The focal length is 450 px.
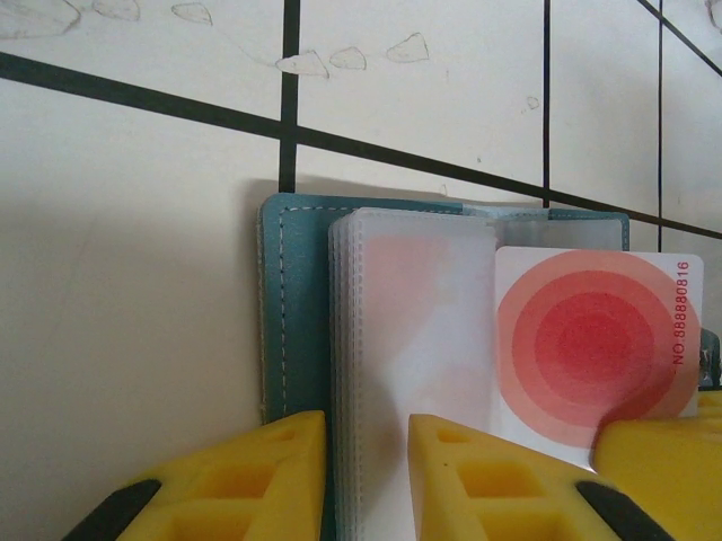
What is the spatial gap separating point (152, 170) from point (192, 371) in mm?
37

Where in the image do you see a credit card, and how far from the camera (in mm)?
(599, 348), 114 mm

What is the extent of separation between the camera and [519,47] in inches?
5.72

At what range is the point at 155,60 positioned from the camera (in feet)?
0.26

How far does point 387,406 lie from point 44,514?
0.201 feet

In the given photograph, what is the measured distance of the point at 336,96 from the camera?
10.3cm

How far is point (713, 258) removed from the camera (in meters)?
0.26

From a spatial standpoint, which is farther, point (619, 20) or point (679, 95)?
point (679, 95)

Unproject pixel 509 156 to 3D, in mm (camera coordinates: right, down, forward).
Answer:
(48, -37, 142)

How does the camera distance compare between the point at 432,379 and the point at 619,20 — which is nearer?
the point at 432,379

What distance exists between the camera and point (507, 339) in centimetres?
11.8

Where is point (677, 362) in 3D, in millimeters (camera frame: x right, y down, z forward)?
(80, 22, 111)

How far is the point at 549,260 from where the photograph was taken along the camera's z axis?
0.12m

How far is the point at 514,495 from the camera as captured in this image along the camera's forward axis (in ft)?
0.23

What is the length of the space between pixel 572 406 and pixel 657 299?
34mm

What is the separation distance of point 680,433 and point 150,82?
0.14m

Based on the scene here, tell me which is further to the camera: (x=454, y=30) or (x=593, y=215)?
(x=593, y=215)

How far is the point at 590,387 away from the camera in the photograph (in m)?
0.12
